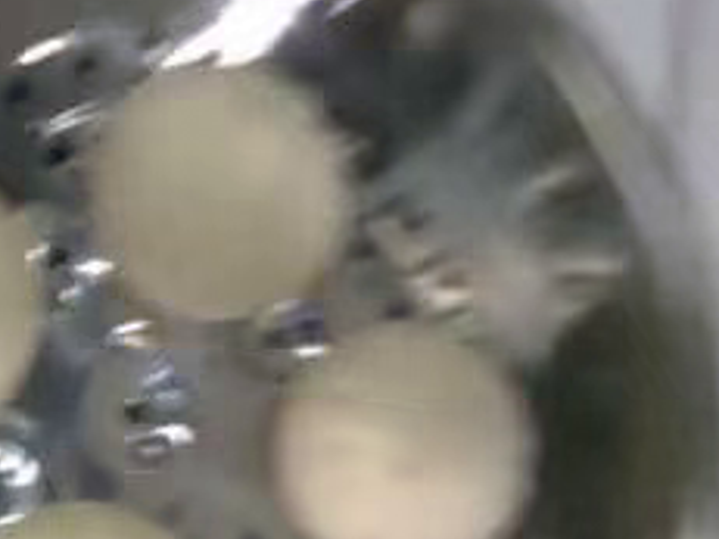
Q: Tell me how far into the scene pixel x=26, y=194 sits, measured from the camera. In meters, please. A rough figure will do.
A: 0.29m.
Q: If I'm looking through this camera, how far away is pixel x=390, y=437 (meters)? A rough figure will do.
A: 0.28m.
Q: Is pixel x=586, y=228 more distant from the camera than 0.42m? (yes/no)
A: No.
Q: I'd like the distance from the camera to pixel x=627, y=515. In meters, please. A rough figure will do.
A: 0.28m.
